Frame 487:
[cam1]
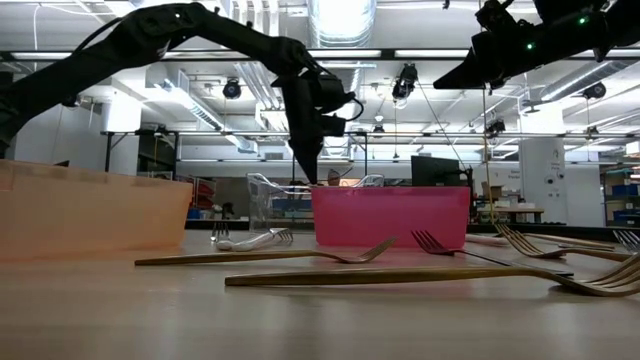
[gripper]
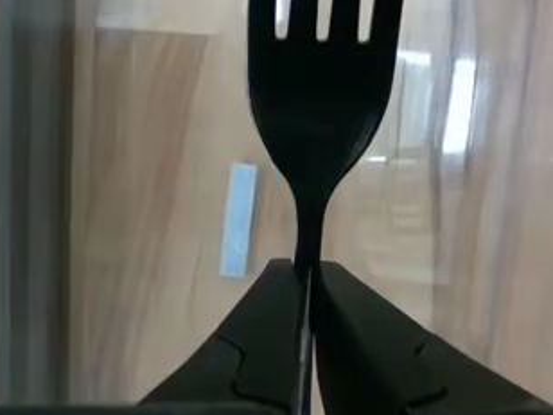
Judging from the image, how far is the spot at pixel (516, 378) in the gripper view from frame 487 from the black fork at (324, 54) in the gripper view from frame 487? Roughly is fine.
Approximately 16 centimeters.
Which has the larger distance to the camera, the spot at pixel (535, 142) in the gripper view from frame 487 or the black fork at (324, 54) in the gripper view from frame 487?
The spot at pixel (535, 142) in the gripper view from frame 487.
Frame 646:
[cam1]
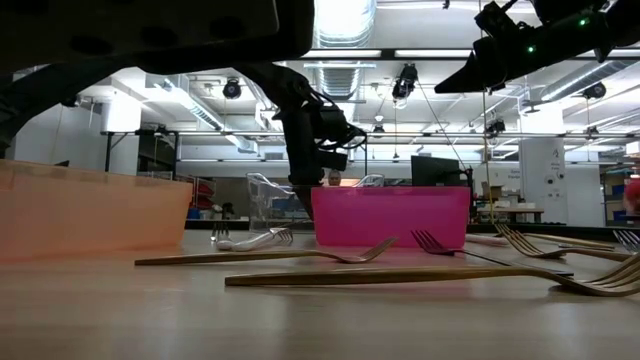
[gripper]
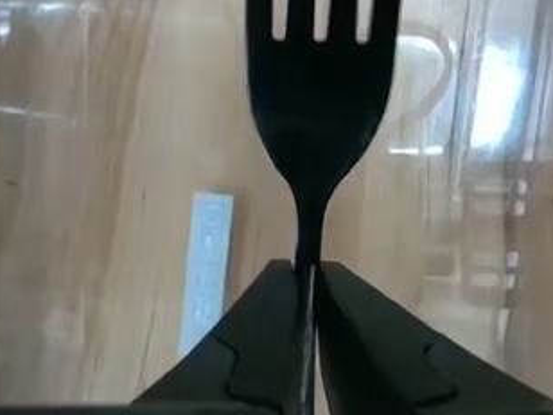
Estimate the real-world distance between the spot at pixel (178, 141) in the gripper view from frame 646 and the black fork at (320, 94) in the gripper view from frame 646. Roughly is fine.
Approximately 5 centimeters.
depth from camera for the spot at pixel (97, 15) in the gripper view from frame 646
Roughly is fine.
Approximately 13 centimeters.
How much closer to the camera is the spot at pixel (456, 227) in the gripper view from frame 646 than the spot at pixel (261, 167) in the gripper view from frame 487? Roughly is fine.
7 centimeters.
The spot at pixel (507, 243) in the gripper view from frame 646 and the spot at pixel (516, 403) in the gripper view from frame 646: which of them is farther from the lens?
The spot at pixel (507, 243) in the gripper view from frame 646.
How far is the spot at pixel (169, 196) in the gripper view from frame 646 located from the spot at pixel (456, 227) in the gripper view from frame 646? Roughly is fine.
Approximately 6 centimeters.
